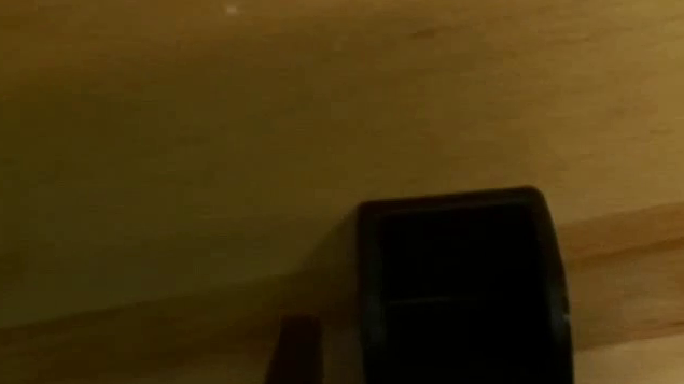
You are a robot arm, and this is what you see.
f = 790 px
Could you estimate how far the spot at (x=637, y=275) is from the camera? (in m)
0.20 meters
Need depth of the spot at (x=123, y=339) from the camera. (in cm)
22 centimeters
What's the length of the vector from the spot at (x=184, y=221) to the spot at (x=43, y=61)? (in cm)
5 centimeters
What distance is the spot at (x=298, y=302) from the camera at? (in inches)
8 inches
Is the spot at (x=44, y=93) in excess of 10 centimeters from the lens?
yes
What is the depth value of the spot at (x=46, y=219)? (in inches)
8 inches
